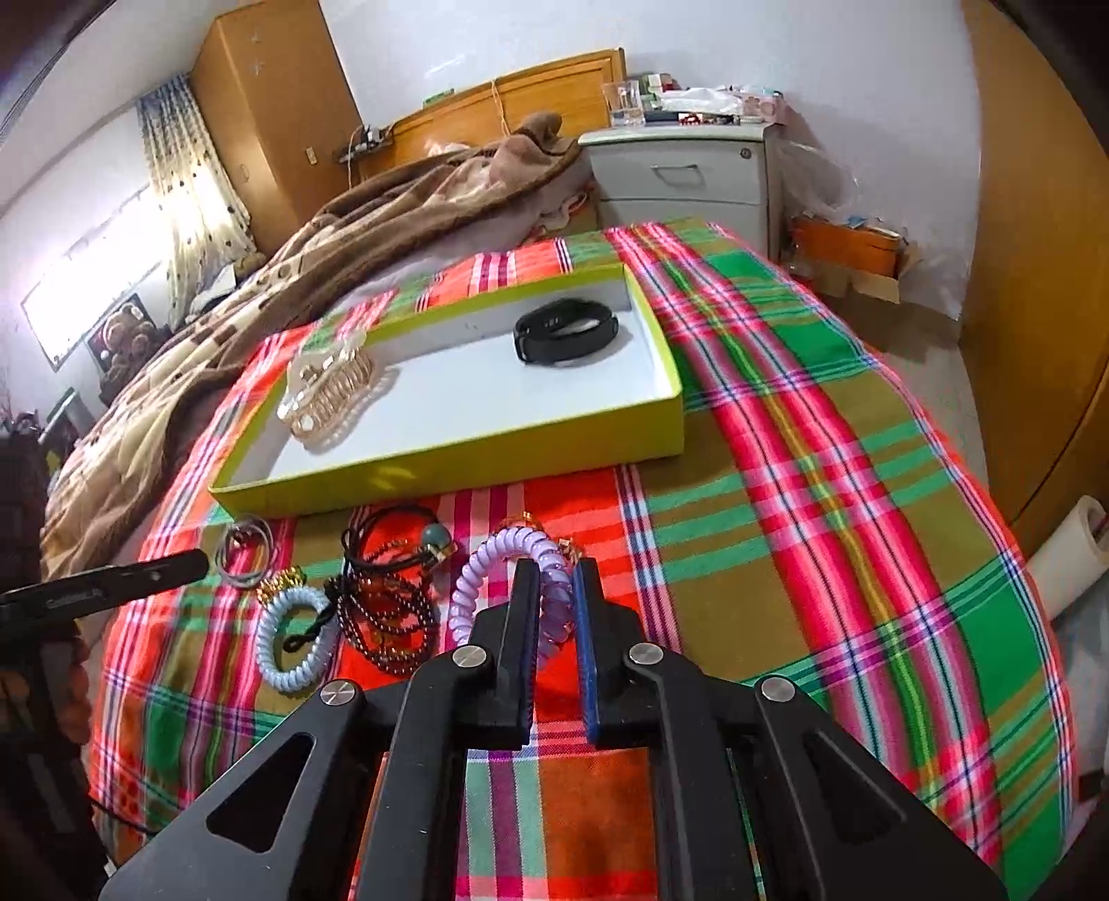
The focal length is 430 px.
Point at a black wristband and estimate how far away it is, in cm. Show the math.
Pixel: (540, 342)
Edges: (514, 339), (616, 319)
Apparent span = √((616 - 514)² + (339 - 319)²) = 104 px
Physical span ≈ 6.2 cm
Depth = focal length · physical span / apparent span = 430 · 6.2 / 104 = 25.6 cm
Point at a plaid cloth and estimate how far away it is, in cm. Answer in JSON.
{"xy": [818, 539], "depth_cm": 14.0}
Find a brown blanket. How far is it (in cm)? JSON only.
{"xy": [414, 217], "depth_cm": 65.9}
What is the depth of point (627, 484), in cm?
18.2
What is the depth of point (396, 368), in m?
0.299
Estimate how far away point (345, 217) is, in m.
1.106
